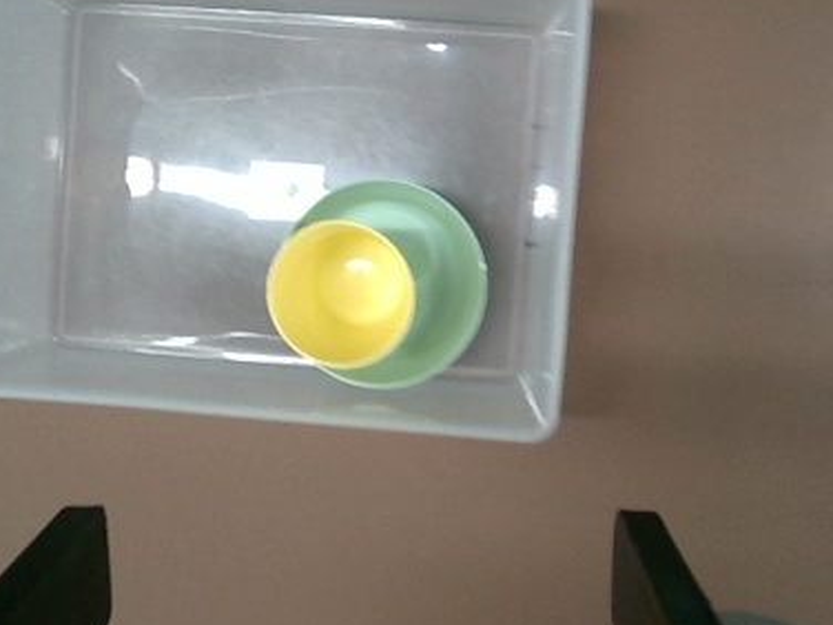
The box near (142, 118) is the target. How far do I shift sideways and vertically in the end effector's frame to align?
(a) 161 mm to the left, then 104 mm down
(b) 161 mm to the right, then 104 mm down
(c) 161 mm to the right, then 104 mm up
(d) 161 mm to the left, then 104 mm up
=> d
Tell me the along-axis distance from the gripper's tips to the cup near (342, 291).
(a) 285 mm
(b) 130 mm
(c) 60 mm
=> a
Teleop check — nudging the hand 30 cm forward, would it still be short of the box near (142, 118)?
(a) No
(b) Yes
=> b
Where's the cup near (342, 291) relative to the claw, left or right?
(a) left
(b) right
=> a
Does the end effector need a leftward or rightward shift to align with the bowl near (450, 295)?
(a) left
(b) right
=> b
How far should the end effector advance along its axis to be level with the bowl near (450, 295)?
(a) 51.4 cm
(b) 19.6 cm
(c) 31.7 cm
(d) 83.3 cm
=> c
